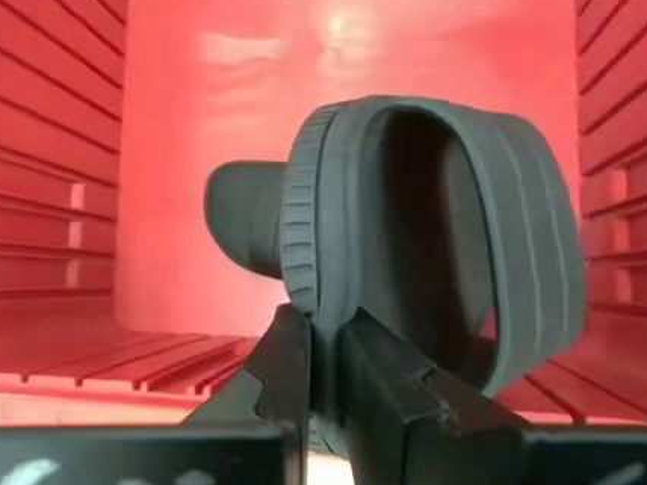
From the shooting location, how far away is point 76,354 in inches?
11.92

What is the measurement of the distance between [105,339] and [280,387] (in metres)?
0.350

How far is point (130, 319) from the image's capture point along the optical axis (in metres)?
0.428

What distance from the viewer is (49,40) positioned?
34.2 centimetres

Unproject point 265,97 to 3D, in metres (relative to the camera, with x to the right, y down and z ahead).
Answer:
(-0.053, -0.129, 0.434)

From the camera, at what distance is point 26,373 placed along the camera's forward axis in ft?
0.791

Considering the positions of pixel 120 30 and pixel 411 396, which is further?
pixel 120 30

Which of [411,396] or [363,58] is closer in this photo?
[411,396]

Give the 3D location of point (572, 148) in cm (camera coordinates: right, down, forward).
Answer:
(19.2, -7.3, 39.6)

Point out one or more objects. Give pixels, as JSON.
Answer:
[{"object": "ribbed strap", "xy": [522, 227]}]

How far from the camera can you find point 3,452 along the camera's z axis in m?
0.033

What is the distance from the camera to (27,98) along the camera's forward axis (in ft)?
1.058

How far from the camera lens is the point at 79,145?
14.96 inches

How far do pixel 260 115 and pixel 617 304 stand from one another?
30.8 cm

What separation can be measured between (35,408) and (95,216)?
0.707 feet

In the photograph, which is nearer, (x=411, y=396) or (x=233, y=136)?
(x=411, y=396)

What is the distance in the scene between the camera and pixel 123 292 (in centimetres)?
43.1

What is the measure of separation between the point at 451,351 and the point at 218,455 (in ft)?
0.417
